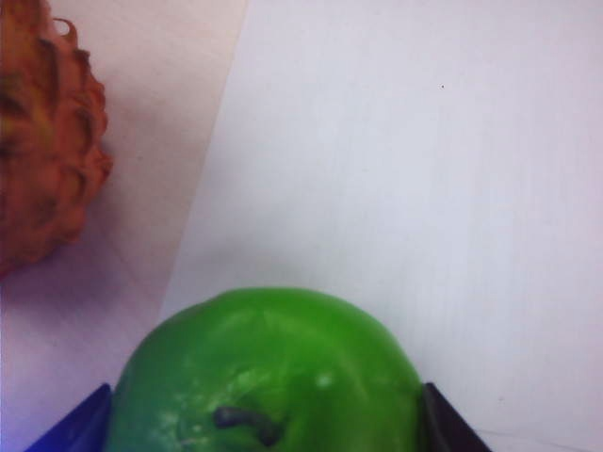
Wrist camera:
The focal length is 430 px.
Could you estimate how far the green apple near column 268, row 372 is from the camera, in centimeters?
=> Somewhere near 8.4 centimeters.
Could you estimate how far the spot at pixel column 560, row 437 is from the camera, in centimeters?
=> Somewhere near 15.3 centimeters.
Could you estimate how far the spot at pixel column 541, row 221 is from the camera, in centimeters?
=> Somewhere near 17.6 centimeters.
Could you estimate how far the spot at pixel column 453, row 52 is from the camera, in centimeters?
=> Somewhere near 19.8 centimeters.
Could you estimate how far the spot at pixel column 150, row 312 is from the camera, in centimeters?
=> Somewhere near 15.7 centimeters.
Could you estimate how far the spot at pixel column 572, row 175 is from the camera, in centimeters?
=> Somewhere near 18.3 centimeters.
